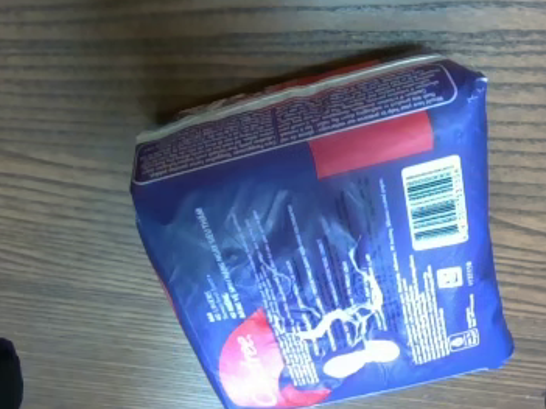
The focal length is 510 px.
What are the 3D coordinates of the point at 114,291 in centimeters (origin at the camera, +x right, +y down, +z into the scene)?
(-7.9, 4.4, 25.5)

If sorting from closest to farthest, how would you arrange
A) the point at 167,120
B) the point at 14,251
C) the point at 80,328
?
1. the point at 167,120
2. the point at 14,251
3. the point at 80,328

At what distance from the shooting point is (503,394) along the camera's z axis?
29.4cm

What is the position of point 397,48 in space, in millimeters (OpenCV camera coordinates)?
(49, -61, 195)

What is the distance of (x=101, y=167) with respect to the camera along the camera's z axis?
220mm

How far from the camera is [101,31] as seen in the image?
0.19 metres

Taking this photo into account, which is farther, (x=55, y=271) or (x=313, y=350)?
(x=55, y=271)

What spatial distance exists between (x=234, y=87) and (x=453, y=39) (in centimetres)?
8.8

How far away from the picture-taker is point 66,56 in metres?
0.20

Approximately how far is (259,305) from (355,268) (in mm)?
38

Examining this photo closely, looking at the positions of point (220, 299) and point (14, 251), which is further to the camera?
point (14, 251)

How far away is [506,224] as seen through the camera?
0.24 m

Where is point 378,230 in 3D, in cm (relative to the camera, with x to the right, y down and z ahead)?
(3.5, 0.9, 16.8)

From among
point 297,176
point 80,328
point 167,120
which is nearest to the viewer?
point 297,176

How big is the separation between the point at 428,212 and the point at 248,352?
0.09 metres

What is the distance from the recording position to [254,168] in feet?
0.52

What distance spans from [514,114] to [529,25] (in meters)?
0.04

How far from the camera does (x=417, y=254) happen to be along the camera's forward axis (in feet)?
0.57

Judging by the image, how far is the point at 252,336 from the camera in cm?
19.3

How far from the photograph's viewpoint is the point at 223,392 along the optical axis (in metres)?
0.21

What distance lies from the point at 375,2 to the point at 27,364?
0.842 ft

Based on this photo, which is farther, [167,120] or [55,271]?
[55,271]

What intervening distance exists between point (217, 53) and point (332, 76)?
0.153 ft
